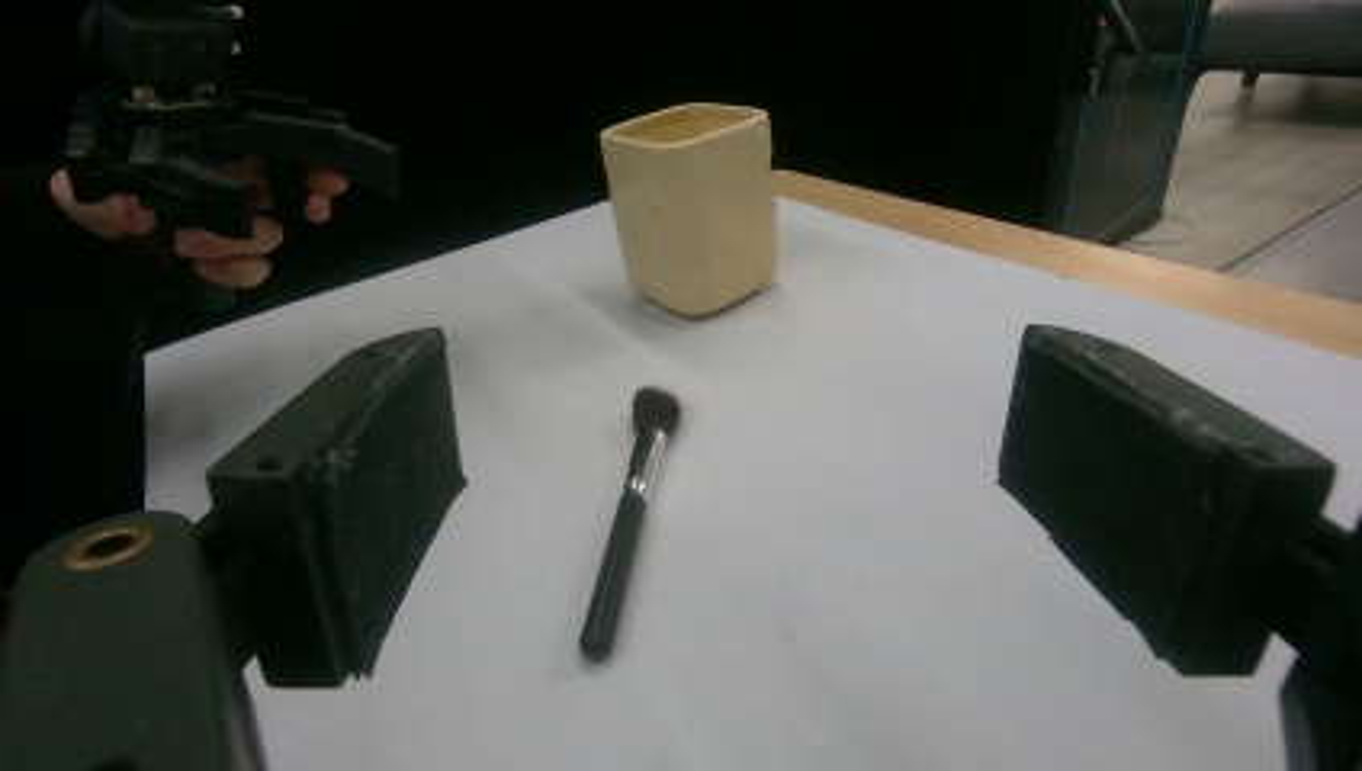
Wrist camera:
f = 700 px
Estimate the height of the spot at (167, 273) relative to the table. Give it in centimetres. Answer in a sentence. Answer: Its height is 8.9 cm.
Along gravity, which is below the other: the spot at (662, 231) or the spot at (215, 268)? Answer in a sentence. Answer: The spot at (662, 231) is lower.
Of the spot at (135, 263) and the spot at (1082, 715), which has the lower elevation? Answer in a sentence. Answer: It's the spot at (1082, 715).
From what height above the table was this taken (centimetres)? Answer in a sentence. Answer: The camera is at 19.8 cm.
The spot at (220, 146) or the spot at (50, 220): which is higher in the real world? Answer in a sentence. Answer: It's the spot at (220, 146).
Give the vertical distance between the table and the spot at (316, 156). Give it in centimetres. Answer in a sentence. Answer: It's 13.7 cm up.
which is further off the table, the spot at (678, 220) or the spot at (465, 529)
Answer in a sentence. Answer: It's the spot at (678, 220).
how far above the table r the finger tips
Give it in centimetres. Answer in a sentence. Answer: The tips are 13.3 cm up.
